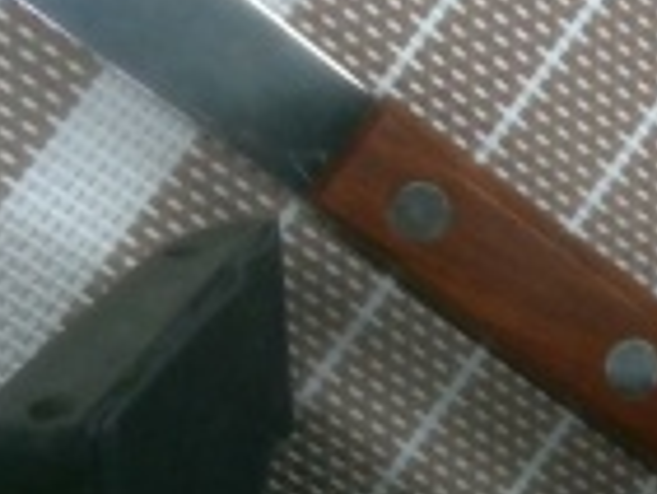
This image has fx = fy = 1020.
pixel column 207, row 240 to pixel column 86, row 244 straight line (m) = 0.027
distance camera to the knife located at column 608, row 356 (m) = 0.103
closer: pixel column 128, row 468 or pixel column 207, row 240 = pixel column 128, row 468
pixel column 277, row 128 distance from the knife located at column 608, row 356 (m) = 0.042
pixel column 412, row 491 distance from lens (m) = 0.114
depth to pixel column 34, row 258 (m) = 0.113
